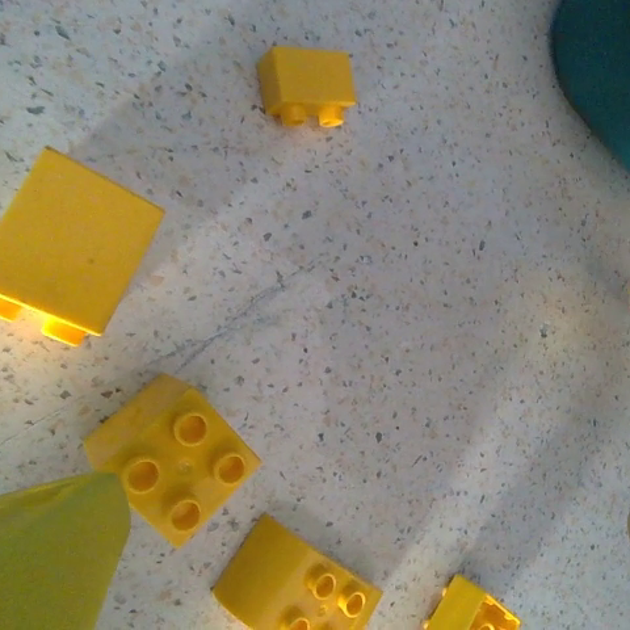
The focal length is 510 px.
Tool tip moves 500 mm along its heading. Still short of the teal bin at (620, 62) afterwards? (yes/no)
No.
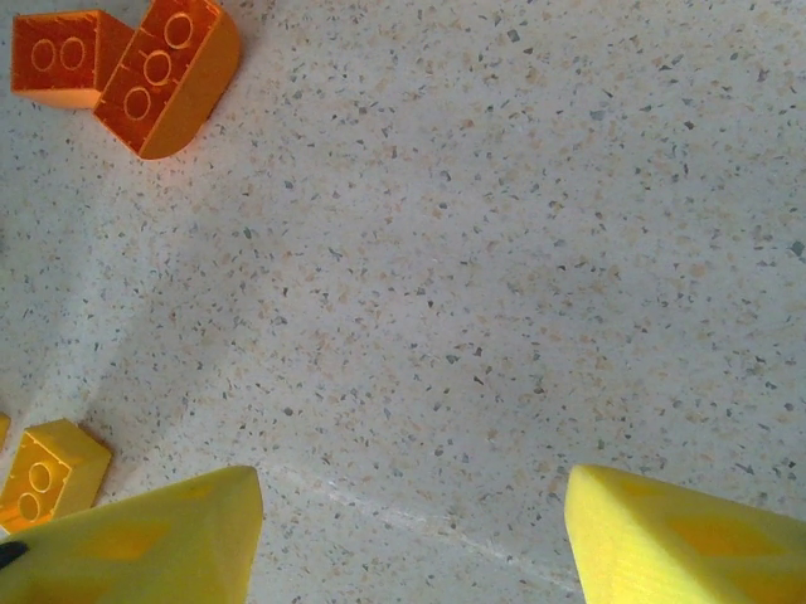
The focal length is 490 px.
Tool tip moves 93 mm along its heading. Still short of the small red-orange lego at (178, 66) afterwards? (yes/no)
Yes.
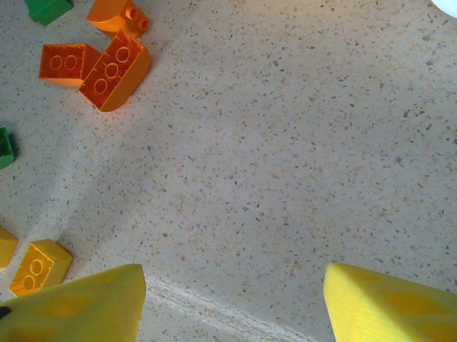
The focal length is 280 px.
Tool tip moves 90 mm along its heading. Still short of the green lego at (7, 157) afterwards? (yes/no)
Yes.
